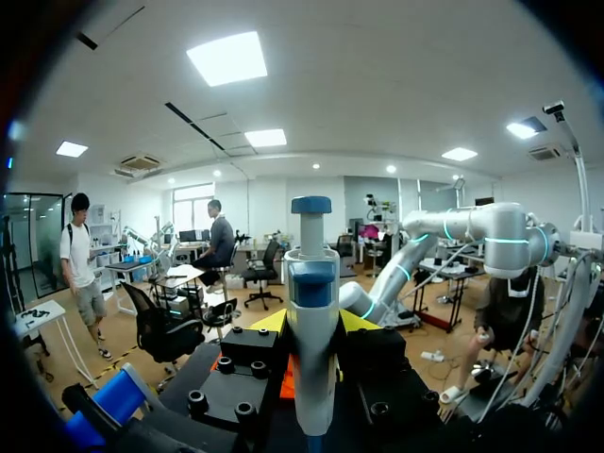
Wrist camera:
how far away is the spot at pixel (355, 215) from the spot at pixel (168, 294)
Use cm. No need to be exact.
476
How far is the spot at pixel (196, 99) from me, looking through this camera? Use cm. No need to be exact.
151
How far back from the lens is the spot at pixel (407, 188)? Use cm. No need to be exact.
550
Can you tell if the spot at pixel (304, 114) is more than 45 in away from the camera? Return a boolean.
true
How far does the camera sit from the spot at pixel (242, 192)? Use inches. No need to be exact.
205
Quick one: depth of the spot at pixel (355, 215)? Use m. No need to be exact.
5.42
